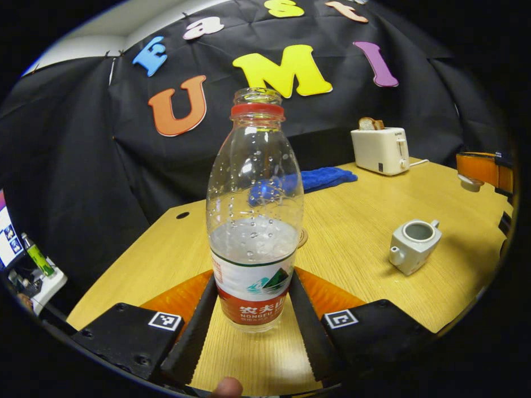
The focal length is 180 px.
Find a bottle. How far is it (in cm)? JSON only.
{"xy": [254, 196], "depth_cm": 8.7}
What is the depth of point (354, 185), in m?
0.469
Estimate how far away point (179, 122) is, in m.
0.638
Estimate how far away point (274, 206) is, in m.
0.090
